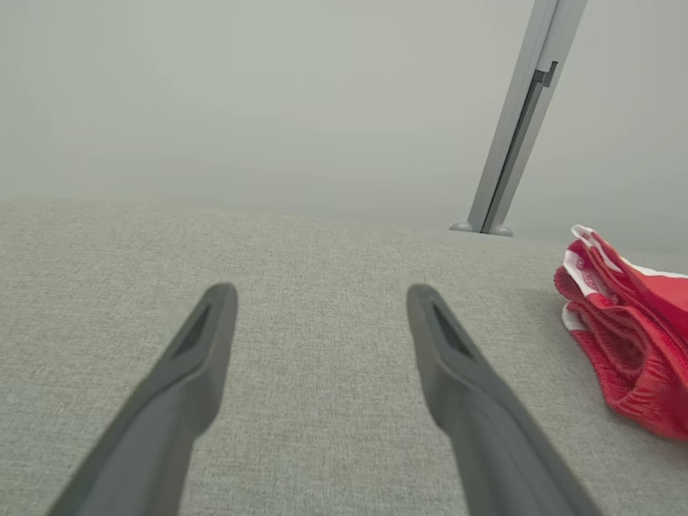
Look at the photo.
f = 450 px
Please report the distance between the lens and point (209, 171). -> Looks like 0.719 meters.
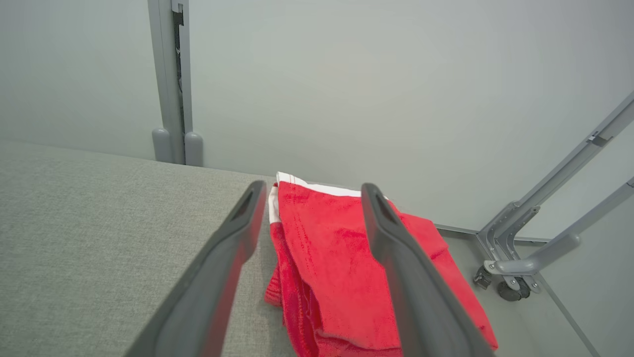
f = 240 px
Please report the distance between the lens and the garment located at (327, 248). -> Looks like 0.196 meters.
